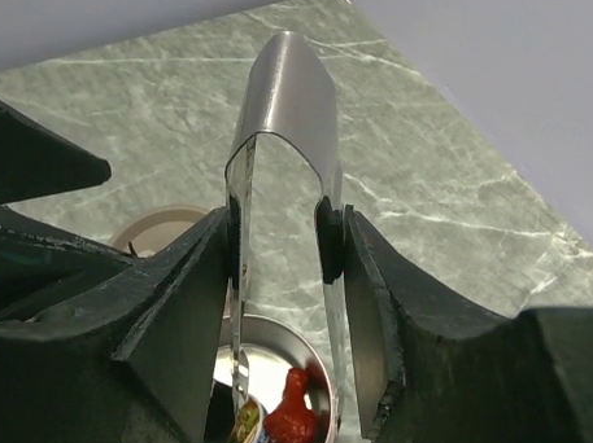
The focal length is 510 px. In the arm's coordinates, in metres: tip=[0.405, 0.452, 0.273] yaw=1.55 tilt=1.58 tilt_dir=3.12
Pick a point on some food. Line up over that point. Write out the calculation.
Food: at (291, 425)
Where the gripper would land: (251, 411)
Offset right in the image ≈ 0.023 m
Offset up in the image ≈ -0.009 m
Image right, in the arm's axes = (cos(yaw), sin(yaw)) = (cos(1.55), sin(1.55)) = (0.021, 1.000)
Image up, in the arm's axes = (-sin(yaw), cos(yaw)) = (-1.000, 0.021)
Move = offset right * image right + offset up * image up = 0.023 * (0.021, 1.000) + (-0.009) * (-1.000, 0.021) = (0.009, 0.023) m
New position = tip + move = (0.405, 0.452) + (0.009, 0.023) = (0.414, 0.475) m
Length of the move = sqrt(0.009^2 + 0.023^2) = 0.025 m
Lined up before the move (within 0.02 m)? 0.025 >= 0.02, so no
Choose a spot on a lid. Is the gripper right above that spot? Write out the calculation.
Lid: at (156, 228)
Where the gripper would land: (251, 411)
Offset right in the image ≈ -0.087 m
Offset up in the image ≈ 0.142 m
Image right, in the arm's axes = (cos(yaw), sin(yaw)) = (cos(1.55), sin(1.55)) = (0.021, 1.000)
Image up, in the arm's axes = (-sin(yaw), cos(yaw)) = (-1.000, 0.021)
Move = offset right * image right + offset up * image up = -0.087 * (0.021, 1.000) + 0.142 * (-1.000, 0.021) = (-0.144, -0.084) m
New position = tip + move = (0.405, 0.452) + (-0.144, -0.084) = (0.261, 0.368) m
Length of the move = sqrt((-0.144)^2 + (-0.084)^2) = 0.167 m
Lined up (within 0.02 m)? 0.167 >= 0.02, so no
